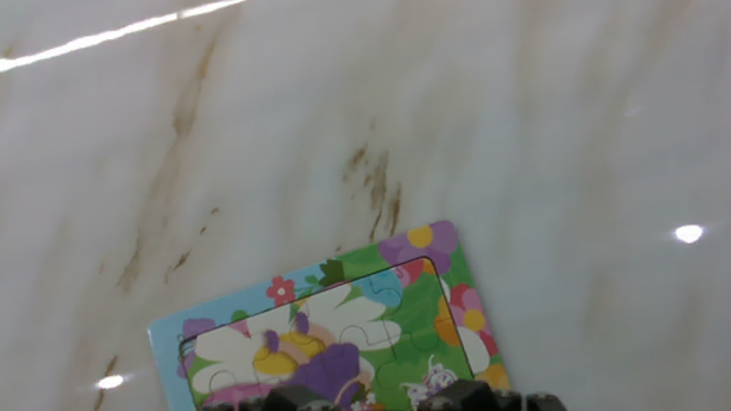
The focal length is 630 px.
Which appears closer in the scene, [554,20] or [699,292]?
[699,292]

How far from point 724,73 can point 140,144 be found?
0.274m

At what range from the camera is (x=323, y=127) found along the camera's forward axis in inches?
11.83

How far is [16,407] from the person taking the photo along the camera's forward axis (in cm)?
30.1

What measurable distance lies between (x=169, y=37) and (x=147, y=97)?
3.2 centimetres

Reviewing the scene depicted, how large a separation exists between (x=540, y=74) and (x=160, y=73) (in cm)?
18.2

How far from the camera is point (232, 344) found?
28.8 cm

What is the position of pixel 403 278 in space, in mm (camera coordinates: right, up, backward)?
(17, -33, -282)

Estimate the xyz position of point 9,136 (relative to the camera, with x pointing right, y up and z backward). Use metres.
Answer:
(-0.174, 0.034, -0.318)

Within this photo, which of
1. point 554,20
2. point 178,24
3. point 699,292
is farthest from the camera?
point 178,24

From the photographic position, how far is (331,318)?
0.284 m

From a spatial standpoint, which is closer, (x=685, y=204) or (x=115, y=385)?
(x=685, y=204)

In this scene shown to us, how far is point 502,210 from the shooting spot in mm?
285

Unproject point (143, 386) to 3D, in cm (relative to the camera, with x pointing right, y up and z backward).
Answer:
(-10.2, -8.3, -29.5)

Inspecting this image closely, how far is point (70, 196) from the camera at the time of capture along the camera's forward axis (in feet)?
1.018

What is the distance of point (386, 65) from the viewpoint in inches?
11.84

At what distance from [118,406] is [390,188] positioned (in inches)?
6.33

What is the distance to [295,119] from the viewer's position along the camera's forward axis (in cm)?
30.3

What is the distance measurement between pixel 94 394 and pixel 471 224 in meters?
0.191

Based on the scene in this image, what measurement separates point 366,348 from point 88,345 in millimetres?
131

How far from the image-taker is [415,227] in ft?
0.949

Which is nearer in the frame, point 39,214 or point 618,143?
point 618,143

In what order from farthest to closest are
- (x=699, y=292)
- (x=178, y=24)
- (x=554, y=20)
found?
(x=178, y=24) → (x=554, y=20) → (x=699, y=292)
